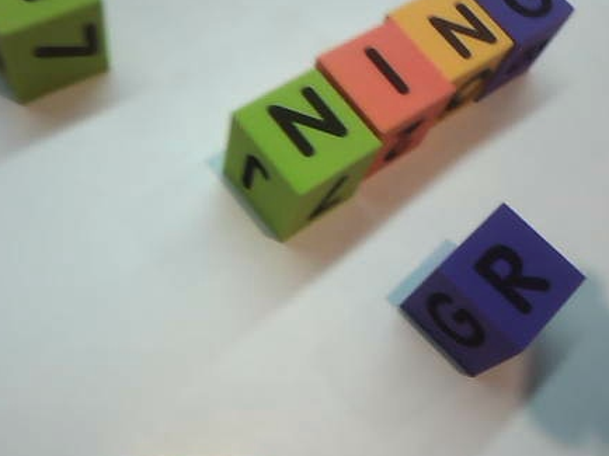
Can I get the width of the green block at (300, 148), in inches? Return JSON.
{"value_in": 2.6}

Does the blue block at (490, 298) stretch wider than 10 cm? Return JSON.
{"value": false}

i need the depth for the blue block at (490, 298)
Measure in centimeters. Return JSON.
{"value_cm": 27.3}

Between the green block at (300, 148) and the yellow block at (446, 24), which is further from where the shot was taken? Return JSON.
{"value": "yellow block"}

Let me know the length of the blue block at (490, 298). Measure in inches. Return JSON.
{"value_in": 2.8}

